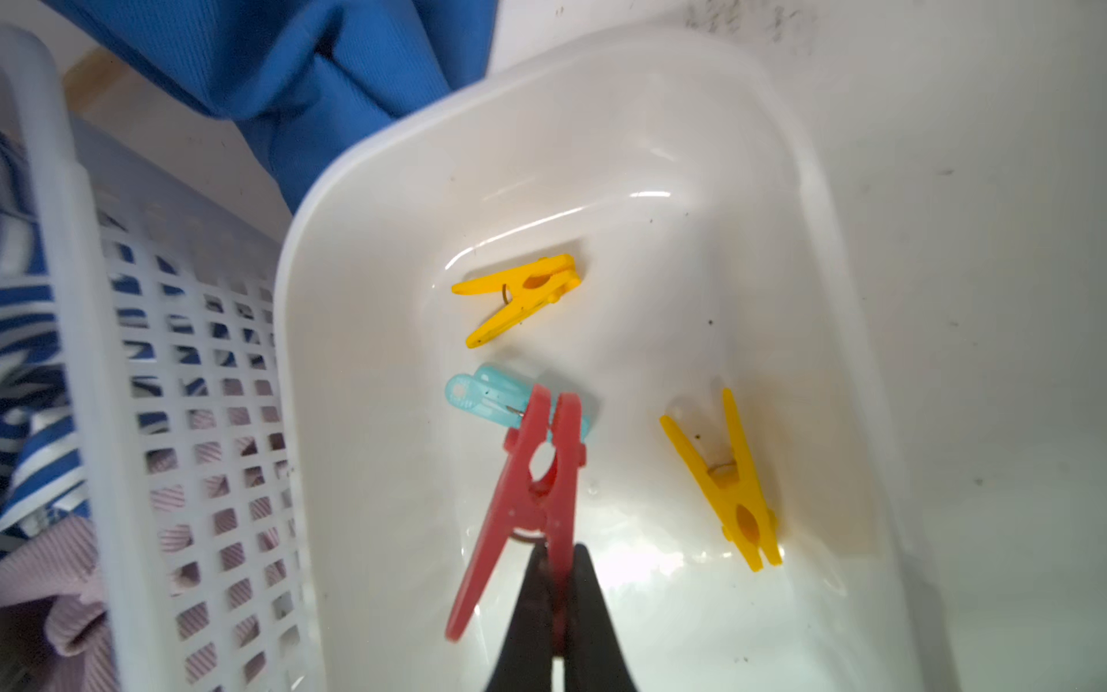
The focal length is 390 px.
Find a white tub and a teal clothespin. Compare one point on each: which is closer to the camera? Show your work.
White tub: at (287, 287), depth ~ 12.5 cm
Teal clothespin: at (479, 395), depth ~ 15.5 cm
Compare the depths: 12.5 < 15.5
Closer: white tub
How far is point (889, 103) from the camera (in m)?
0.132
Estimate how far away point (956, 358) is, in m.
0.122
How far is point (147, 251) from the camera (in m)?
0.121
